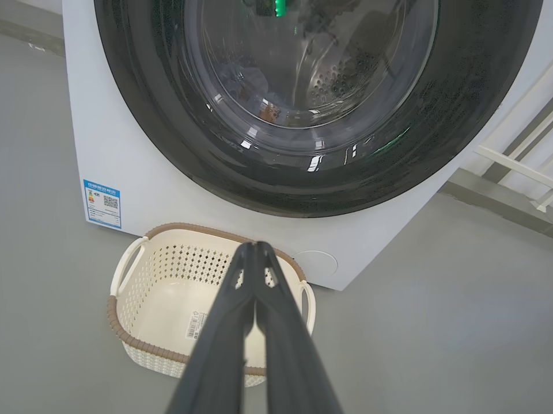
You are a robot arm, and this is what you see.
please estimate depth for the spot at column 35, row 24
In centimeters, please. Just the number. 78.7
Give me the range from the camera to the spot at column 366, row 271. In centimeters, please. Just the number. 74.2
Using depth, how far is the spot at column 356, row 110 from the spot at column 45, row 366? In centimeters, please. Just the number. 57.3
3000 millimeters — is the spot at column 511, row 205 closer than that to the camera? yes
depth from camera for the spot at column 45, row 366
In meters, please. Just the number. 0.379
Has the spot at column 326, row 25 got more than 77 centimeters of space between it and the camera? no
